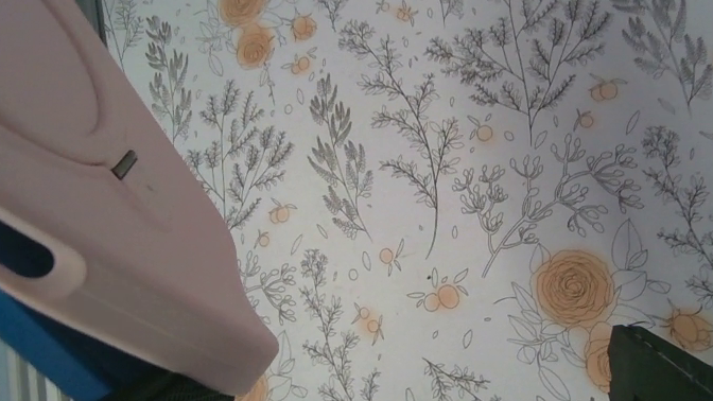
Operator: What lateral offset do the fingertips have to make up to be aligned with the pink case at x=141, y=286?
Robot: 0.042 metres left
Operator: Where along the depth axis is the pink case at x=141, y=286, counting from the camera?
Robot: about 0.066 metres
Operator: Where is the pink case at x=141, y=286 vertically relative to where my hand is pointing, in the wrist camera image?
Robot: 0.031 metres up
